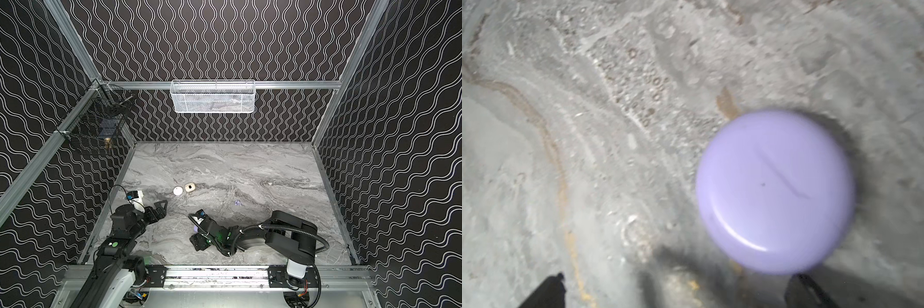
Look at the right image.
<question>I need to center on the lavender case at [776, 191]. Shift left or right?</question>
<answer>right</answer>
<question>In camera terms, does the TCP go up or down to point at the lavender case at [776, 191]?</question>
<answer>up</answer>
